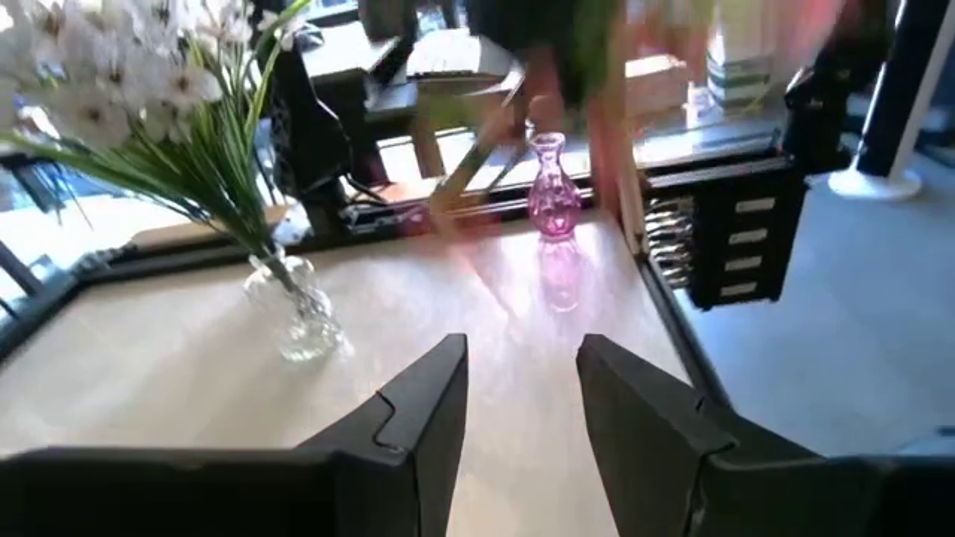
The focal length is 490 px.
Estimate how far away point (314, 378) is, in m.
0.45
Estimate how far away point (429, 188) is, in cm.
71.8
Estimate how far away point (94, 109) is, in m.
0.27
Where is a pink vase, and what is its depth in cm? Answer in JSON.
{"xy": [555, 196], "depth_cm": 54.1}
